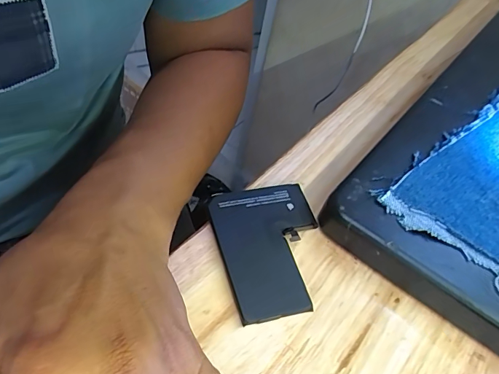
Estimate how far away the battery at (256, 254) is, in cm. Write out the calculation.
Endpoints: (263, 187), (262, 322)
Actual size ≈ 7.3 cm
Apparent size = √((263 - 262)² + (322 - 187)²) = 135 px
Focal length ≈ 410 px
Depth = focal length × actual size / apparent size = 410 × 7.3 / 135 = 22.2 cm
